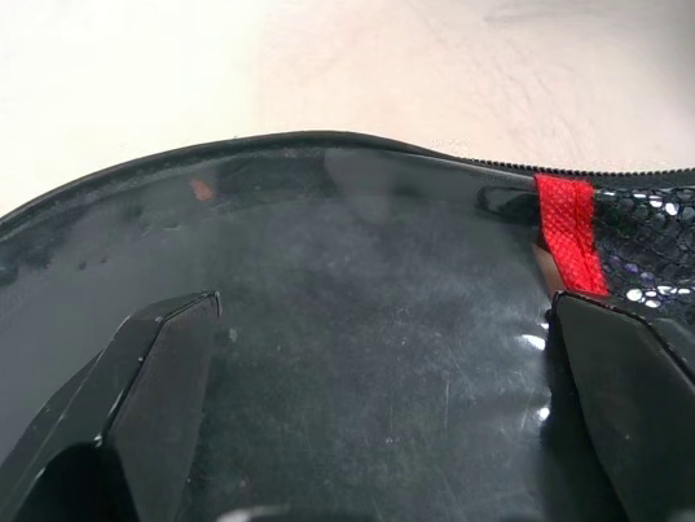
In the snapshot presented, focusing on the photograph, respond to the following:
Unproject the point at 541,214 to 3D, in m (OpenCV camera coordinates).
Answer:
(0.042, -0.010, 0.110)

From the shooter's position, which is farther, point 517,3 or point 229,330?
point 517,3

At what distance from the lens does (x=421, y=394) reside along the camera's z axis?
9.8 centimetres

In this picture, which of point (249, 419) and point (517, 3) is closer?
point (249, 419)

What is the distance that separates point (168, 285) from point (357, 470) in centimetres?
5.8

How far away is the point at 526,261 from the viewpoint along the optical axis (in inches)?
4.39

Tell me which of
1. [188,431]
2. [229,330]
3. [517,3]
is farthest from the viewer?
[517,3]

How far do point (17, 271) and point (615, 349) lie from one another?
0.123 m

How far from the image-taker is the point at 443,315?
10.7 cm

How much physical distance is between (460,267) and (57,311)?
0.088m

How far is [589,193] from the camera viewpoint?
0.345 feet

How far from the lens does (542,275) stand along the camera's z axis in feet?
0.360

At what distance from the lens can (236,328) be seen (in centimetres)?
10.8

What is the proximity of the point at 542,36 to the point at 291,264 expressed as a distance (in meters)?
0.146

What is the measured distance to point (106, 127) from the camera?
0.173 meters

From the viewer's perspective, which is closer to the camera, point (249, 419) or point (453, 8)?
point (249, 419)

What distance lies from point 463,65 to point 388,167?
0.089 metres

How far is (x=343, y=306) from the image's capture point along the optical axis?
0.358ft

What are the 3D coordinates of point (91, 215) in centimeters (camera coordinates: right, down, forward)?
(-6.1, -1.1, 12.2)

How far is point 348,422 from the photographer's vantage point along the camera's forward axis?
0.096m

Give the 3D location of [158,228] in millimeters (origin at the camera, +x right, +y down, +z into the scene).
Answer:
(-45, -8, 123)

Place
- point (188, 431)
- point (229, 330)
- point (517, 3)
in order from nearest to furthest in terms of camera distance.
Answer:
1. point (188, 431)
2. point (229, 330)
3. point (517, 3)

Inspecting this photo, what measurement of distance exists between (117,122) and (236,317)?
104 mm
